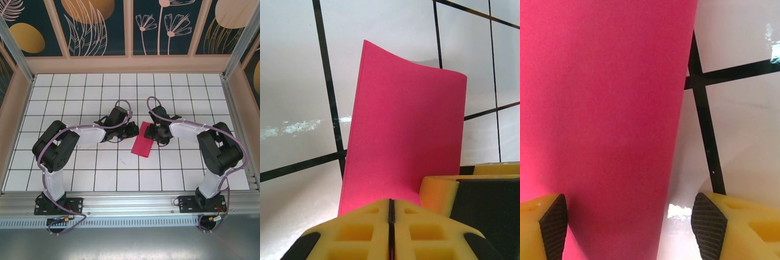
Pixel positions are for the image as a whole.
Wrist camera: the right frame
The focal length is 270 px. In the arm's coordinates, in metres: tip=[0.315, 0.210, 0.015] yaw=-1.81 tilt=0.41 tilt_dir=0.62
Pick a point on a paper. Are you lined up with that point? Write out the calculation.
Paper: at (580, 92)
Spot straight below the gripper: (634, 203)
Offset right in the picture ≈ -0.018 m
Offset up in the picture ≈ 0.040 m
Picture right, in the arm's axes = (cos(yaw), sin(yaw)) = (cos(-1.81), sin(-1.81)) = (-0.237, -0.972)
Picture up, in the arm's axes = (-sin(yaw), cos(yaw)) = (0.972, -0.237)
Move = offset right × picture right + offset up × picture up = -0.018 × (-0.237, -0.972) + 0.040 × (0.972, -0.237) = (0.043, 0.008) m
New position = tip + move = (0.315, 0.210) + (0.043, 0.008) = (0.358, 0.218) m
Length of the move = √(0.043² + 0.008²) = 0.044 m
Lined up (within 0.02 m)? 0.044 ≥ 0.02, so no
